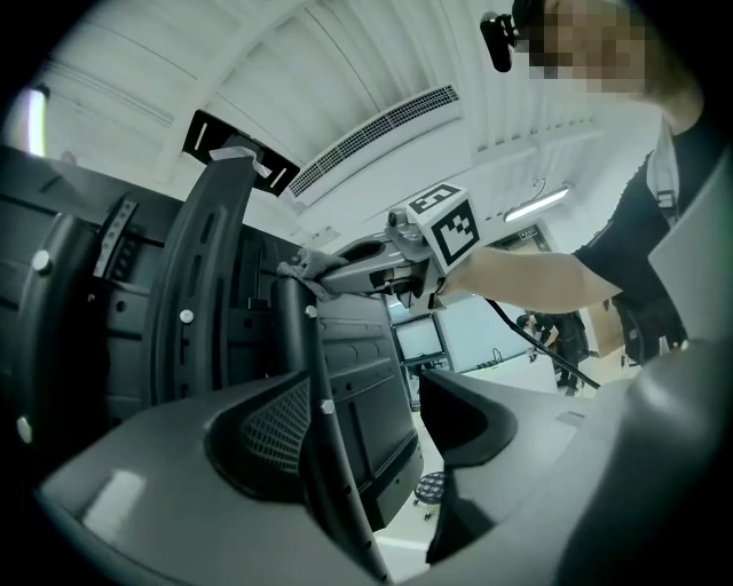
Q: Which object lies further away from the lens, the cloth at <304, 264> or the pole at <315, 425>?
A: The cloth
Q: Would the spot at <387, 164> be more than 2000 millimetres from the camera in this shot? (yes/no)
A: No
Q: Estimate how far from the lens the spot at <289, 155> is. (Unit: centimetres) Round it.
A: ~112 centimetres
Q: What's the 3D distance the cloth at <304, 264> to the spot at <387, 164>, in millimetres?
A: ~1357 millimetres
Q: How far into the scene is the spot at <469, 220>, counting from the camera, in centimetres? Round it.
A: ~15 centimetres
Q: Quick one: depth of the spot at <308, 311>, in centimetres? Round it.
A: ~17 centimetres
